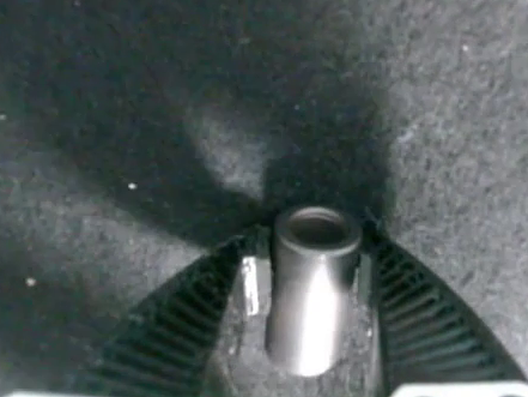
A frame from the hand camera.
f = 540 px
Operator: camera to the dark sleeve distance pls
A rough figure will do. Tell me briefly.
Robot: The dark sleeve sits 0.12 m from the camera.
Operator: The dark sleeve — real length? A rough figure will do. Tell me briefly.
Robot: From one end to the other, the dark sleeve is roughly 0.04 m.
